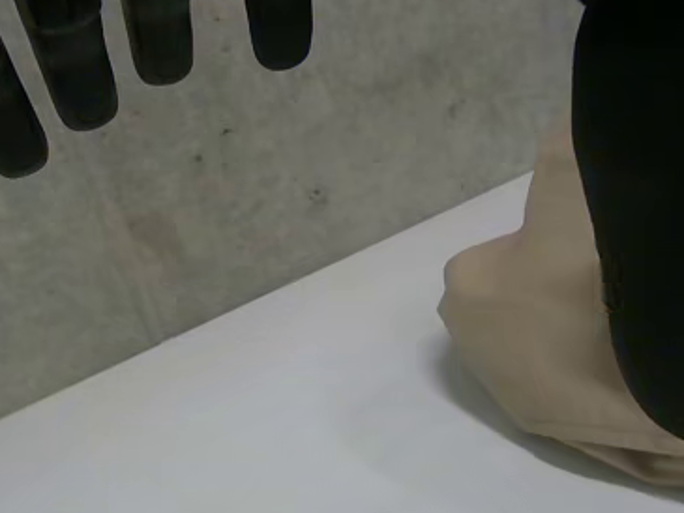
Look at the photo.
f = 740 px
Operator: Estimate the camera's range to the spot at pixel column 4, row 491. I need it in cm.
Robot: About 47.5 centimetres from the camera.
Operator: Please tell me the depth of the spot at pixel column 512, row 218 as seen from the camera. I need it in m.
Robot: The spot at pixel column 512, row 218 sits about 0.757 metres away.
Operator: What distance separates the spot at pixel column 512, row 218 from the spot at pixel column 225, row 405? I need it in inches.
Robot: Approximately 15.0 inches.
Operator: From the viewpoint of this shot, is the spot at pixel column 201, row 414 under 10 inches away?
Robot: no
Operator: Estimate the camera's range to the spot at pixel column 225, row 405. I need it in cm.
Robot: Estimated at 50.9 centimetres.
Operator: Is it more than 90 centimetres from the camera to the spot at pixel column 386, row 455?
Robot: no
